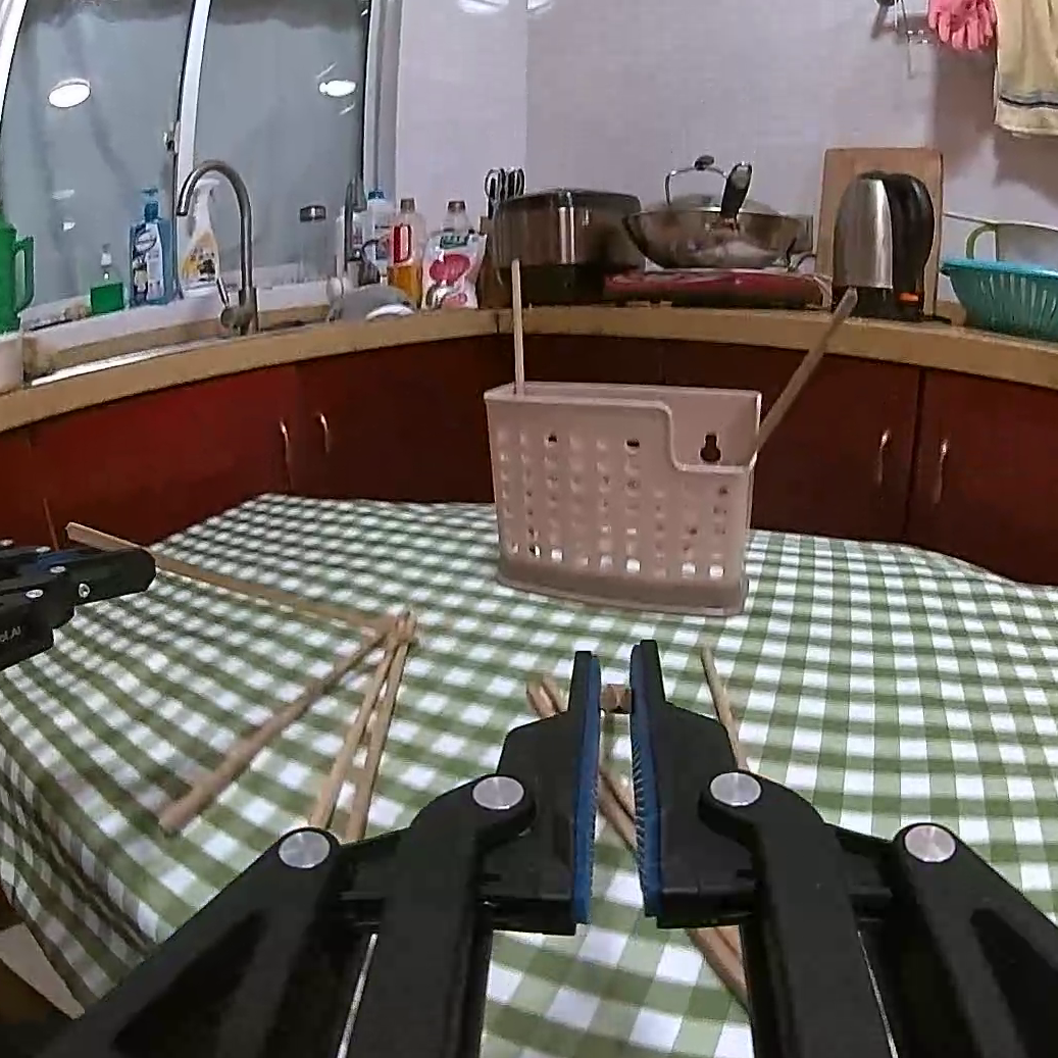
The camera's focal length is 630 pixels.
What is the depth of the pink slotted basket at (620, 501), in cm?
43.9
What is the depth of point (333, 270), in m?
1.313
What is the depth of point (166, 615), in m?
0.402
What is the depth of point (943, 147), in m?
0.923
